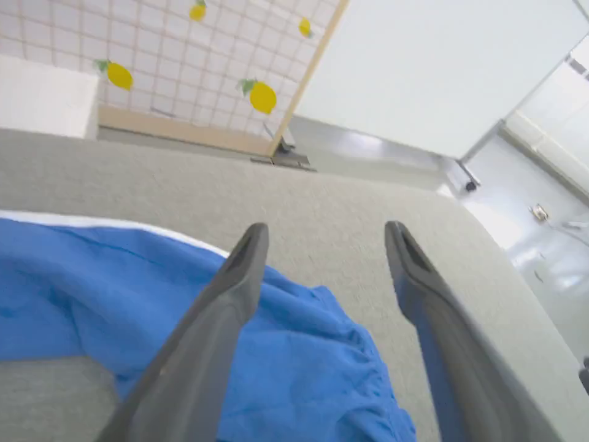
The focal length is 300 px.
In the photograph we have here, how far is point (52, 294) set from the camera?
0.636 feet

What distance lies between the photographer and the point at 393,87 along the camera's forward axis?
1101 mm

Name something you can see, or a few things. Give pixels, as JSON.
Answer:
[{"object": "white band", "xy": [77, 220]}]

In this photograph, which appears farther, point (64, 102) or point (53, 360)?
point (64, 102)

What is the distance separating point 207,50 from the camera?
68.4 cm

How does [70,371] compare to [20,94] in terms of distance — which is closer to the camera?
[70,371]

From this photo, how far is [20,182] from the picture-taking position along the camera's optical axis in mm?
246

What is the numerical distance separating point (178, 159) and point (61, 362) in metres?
0.220

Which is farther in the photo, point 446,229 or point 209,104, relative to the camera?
point 209,104

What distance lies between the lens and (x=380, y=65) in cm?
101.4

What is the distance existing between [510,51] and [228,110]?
112.6 cm

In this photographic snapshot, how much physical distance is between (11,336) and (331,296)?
0.693 ft

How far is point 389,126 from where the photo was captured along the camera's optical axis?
126.5cm

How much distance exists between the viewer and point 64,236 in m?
0.218

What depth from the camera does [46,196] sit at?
246 millimetres

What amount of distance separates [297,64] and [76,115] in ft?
1.643

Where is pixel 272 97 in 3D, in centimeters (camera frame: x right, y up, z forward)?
(-6.2, 34.0, 82.0)

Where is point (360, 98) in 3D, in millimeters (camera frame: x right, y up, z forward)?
(248, 467, 1109)
